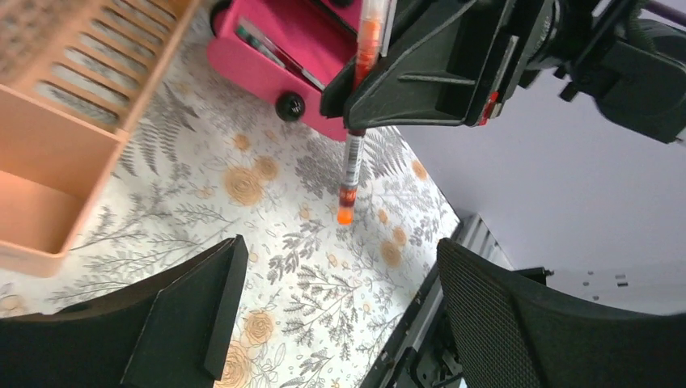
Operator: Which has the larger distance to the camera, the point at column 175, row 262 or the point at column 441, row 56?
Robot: the point at column 175, row 262
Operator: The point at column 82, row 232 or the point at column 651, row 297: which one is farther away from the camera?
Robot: the point at column 651, row 297
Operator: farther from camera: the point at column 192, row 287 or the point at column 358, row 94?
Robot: the point at column 358, row 94
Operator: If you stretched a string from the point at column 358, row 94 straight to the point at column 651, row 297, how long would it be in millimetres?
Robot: 344 mm
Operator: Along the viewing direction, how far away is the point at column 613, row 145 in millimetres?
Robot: 568 mm
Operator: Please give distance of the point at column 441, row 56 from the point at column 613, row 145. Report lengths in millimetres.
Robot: 554 mm
